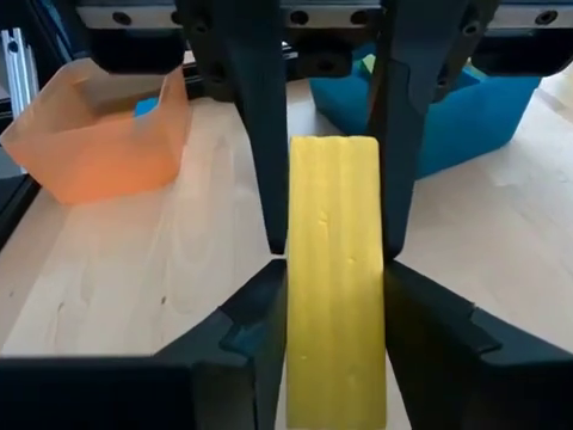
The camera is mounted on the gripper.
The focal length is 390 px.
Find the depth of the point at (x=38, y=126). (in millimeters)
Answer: 336 mm.
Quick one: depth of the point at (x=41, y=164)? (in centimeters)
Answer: 30 cm.
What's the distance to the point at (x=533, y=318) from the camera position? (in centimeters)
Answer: 20 cm.
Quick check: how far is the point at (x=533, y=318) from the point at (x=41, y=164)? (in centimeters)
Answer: 34 cm.
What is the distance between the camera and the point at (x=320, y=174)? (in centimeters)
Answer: 10 cm.
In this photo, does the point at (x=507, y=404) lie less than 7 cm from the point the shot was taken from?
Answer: Yes.
